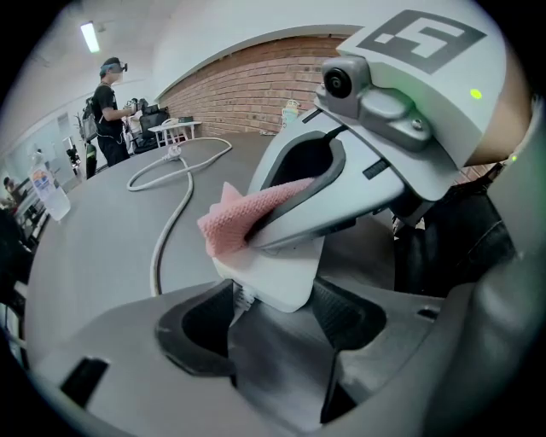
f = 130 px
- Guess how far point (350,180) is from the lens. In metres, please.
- Point (350,180) sits about 0.073 m away.
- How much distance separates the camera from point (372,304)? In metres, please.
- I'd say 0.034 m.
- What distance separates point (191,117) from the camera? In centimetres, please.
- Close to 145.8 cm.
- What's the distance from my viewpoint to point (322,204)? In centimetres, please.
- 8.2 cm, roughly.
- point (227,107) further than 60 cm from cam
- yep
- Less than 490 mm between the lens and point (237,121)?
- nope
